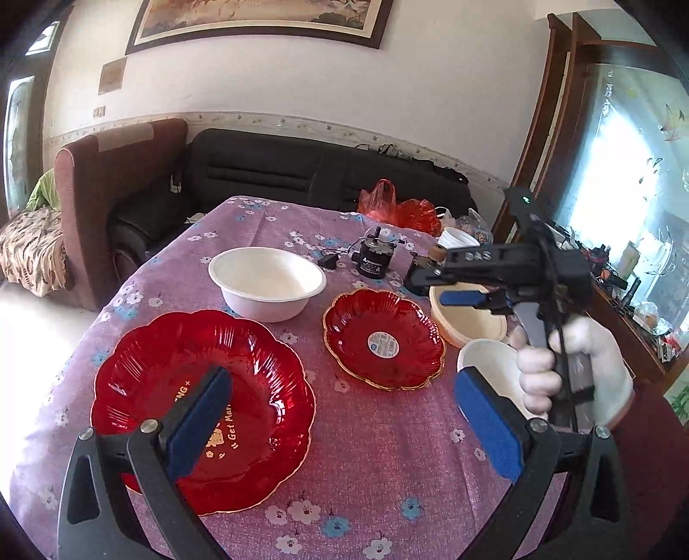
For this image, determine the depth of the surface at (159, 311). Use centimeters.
27.6cm
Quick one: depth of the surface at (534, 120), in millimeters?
1098mm
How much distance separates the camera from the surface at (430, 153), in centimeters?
152.8cm
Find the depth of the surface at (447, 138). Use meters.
1.471m
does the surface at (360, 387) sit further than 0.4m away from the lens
No
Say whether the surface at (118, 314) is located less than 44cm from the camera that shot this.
Yes
